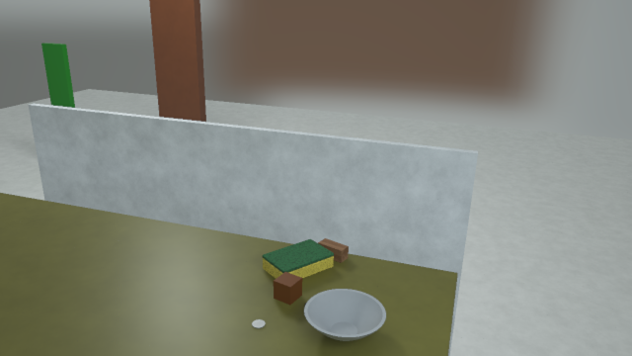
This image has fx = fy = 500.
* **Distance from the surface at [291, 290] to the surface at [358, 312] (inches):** 4.5
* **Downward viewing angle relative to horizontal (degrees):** 20
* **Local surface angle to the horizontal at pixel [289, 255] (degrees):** 0
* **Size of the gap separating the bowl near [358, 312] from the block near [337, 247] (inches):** 5.7
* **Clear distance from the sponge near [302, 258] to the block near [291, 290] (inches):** 0.4
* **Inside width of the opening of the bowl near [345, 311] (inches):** 4.4
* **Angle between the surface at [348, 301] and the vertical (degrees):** 45
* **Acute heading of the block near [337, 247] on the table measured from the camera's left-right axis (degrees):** 36
